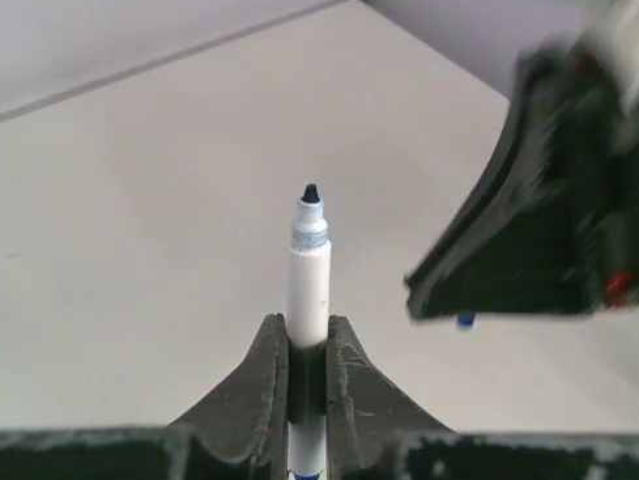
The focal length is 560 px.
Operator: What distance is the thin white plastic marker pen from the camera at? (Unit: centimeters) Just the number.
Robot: 11.3
